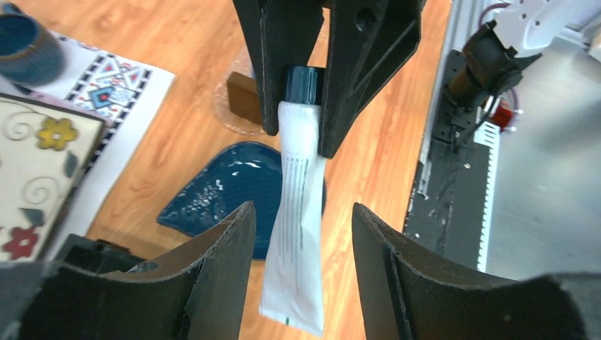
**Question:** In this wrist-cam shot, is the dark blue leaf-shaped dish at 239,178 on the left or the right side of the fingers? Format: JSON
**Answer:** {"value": "left"}

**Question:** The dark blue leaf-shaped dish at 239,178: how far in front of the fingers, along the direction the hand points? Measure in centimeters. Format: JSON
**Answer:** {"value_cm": 17.1}

